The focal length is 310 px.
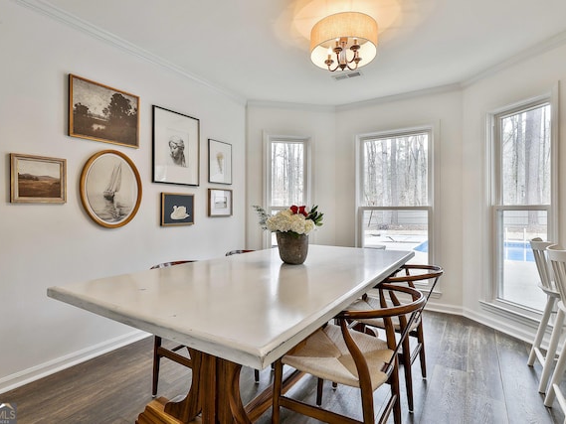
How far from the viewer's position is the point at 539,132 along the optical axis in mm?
2945

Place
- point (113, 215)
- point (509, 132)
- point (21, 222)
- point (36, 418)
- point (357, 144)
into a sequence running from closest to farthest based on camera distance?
point (36, 418), point (21, 222), point (113, 215), point (509, 132), point (357, 144)

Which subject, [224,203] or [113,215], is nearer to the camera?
[113,215]

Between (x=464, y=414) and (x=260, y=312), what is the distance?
1.60 m

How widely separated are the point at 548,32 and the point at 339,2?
1849 millimetres

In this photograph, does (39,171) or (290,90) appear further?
(290,90)

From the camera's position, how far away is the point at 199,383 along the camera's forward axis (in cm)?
127

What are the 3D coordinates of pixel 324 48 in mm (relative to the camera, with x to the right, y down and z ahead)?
(318, -1260, 2426)

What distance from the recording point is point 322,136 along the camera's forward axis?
4.36 metres

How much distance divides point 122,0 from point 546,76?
346 cm

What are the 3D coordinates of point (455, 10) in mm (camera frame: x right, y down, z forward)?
(1224, -1440, 2288)

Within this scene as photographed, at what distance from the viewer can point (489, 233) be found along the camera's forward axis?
3349 mm

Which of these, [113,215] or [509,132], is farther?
[509,132]

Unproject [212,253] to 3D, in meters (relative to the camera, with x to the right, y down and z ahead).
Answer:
(-0.82, 0.48, 3.58)

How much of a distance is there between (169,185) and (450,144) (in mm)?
3185

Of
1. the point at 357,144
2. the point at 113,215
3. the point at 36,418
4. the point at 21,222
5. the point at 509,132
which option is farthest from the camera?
the point at 357,144

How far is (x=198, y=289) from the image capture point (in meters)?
1.33

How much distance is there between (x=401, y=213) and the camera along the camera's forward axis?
406 cm

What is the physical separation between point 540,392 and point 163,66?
390 cm

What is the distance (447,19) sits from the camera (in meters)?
2.40

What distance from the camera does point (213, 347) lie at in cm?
82

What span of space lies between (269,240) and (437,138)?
239cm

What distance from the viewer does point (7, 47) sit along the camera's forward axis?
6.44 feet
